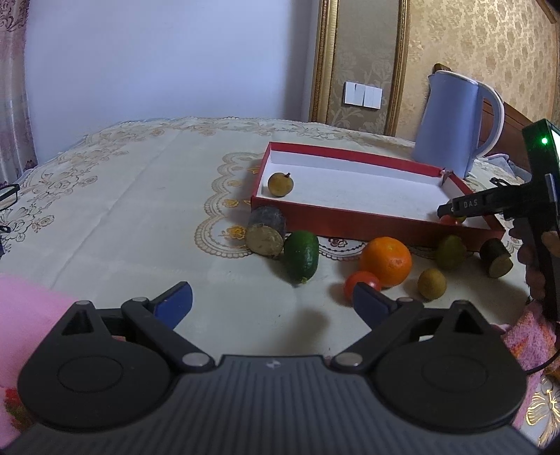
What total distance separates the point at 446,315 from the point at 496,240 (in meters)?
0.229

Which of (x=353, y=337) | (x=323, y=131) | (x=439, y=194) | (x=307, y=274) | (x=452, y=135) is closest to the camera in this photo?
(x=353, y=337)

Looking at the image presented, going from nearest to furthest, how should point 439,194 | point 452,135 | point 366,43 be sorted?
point 439,194
point 452,135
point 366,43

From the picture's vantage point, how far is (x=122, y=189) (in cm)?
29.8

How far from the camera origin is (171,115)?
2.847ft

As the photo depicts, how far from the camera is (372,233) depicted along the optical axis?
237 millimetres

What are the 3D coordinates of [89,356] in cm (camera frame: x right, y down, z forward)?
(-5.0, 3.7, 5.1)

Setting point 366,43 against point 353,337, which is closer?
point 353,337

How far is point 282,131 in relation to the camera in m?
0.551

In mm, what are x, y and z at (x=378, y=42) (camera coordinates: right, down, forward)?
(408, -697, 781)

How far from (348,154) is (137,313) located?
0.366m

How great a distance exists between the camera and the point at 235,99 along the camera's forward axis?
0.894 metres

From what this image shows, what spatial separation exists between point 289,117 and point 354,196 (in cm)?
75.6

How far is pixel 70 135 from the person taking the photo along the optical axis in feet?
2.567

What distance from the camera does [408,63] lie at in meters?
0.872

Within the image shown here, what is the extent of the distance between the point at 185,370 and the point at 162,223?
210 mm

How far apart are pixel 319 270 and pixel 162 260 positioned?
5.06 inches

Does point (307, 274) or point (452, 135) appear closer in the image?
point (307, 274)

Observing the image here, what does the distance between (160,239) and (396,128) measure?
1101mm

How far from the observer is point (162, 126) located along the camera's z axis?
0.572m

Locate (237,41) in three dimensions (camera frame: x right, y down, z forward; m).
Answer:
(-0.133, -0.656, 0.777)

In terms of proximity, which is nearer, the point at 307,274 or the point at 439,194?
the point at 307,274

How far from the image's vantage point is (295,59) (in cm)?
85.0
